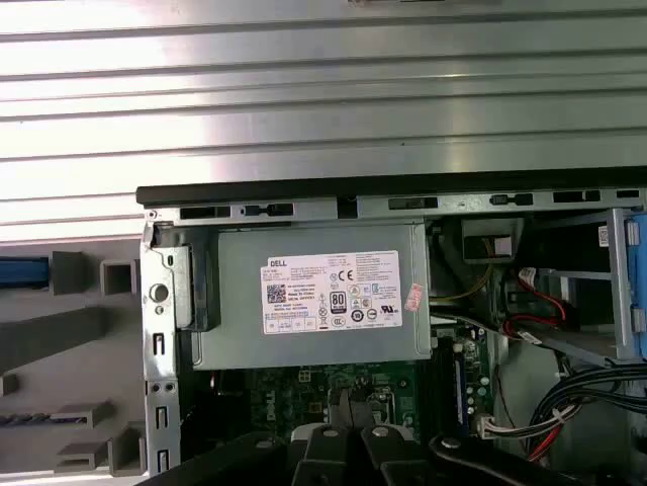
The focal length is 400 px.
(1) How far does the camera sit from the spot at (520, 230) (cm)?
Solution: 22.8 cm
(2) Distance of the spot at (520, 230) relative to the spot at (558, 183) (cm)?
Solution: 3.2 cm
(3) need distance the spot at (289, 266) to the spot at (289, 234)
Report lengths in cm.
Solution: 1.8 cm
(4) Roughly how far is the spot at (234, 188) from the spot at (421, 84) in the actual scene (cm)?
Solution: 26.0 cm
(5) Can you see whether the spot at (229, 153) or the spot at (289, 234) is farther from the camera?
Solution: the spot at (229, 153)
